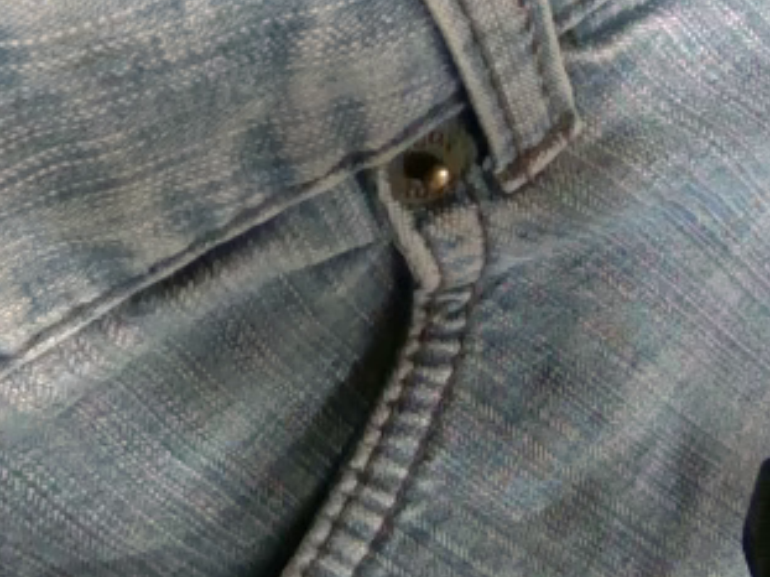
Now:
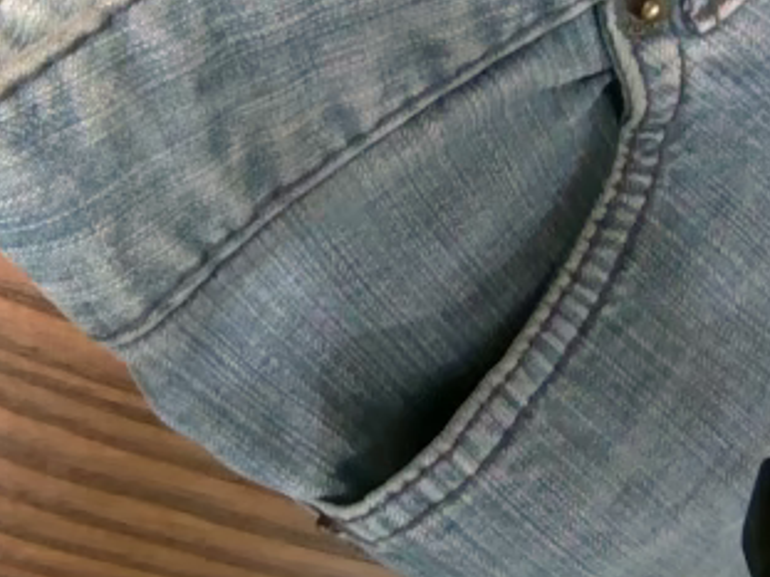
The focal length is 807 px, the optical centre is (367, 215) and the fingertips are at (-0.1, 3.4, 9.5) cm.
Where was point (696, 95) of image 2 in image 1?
[508, 255]
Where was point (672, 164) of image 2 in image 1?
[484, 325]
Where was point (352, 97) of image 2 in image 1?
out of view
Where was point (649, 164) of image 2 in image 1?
[455, 328]
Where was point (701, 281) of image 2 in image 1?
[528, 462]
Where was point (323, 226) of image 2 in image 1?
out of view
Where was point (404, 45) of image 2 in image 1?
[57, 248]
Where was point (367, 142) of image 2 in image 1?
[19, 362]
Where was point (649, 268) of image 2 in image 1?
[462, 454]
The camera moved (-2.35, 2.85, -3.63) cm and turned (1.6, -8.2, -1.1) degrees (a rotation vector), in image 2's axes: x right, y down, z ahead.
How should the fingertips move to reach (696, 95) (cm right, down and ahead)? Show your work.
Same point in image 1: (508, 255)
Lens distortion: small
Without the rotation = (508, 255) rotated by (-1.6, 8.2, 1.1) degrees = (630, 283)
Shift in y = 283 − 95 = 188 px
Pixels from centre = 283 − 215 = 68 px
Depth = (focal length × move down − pixels from centre × move ahead) ÷ shift = (807 × 2.85 − 68 × (-3.63)) ÷ 188 = (2299.95 − (-246.84)) ÷ 188 = 2546.79 ÷ 188 = 13.5 cm
Right of the camera = (x − centre x) × depth ÷ focal length = (696 − 367) × 13.5 ÷ 807 = 5.5 cm
Down from the camera = (y − centre y) × depth ÷ focal length = (95 − 215) × 13.5 ÷ 807 = -2.0 cm
Offset = (right, down, depth) − fingertips = (5.5, -2.0, 13.5) − (-0.1, 3.4, 9.5) = (5.6, -5.4, 4.0) cm
Would closing now pinch that exact spot? no
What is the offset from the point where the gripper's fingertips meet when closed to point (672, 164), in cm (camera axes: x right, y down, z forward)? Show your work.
Same point in image 1: (484, 325)
Lens distortion: small
Without the rotation = (484, 325) rotated by (-1.6, 8.2, 1.1) degrees = (604, 355)
Shift in y = 355 − 164 = 191 px
Pixels from centre = 355 − 215 = 140 px
Depth = (focal length × move down − pixels from centre × move ahead) ÷ shift = (807 × 2.85 − 140 × (-3.63)) ÷ 191 = (2299.95 − (-508.2)) ÷ 191 = 2808.15 ÷ 191 = 14.7 cm
Right of the camera = (x − centre x) × depth ÷ focal length = (672 − 367) × 14.7 ÷ 807 = 5.6 cm
Down from the camera = (y − centre y) × depth ÷ focal length = (164 − 215) × 14.7 ÷ 807 = -0.9 cm
Offset = (right, down, depth) − fingertips = (5.6, -0.9, 14.7) − (-0.1, 3.4, 9.5) = (5.7, -4.3, 5.2) cm
Would closing now pinch that exact spot? no
